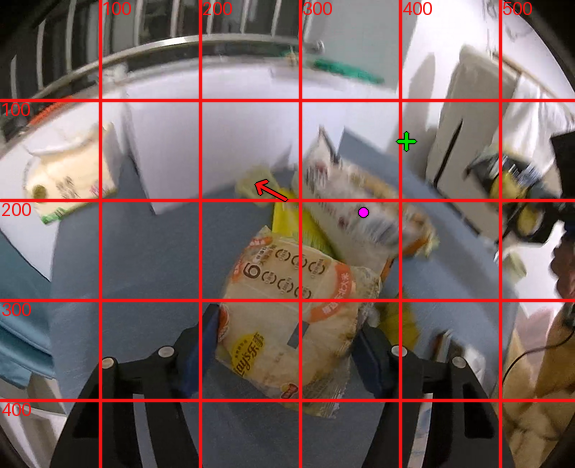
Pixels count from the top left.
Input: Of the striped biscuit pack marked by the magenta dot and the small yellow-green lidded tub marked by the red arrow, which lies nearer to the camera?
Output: The striped biscuit pack
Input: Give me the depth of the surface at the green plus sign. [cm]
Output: 77.6 cm
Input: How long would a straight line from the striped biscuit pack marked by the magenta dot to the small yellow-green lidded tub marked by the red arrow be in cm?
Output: 11.9 cm
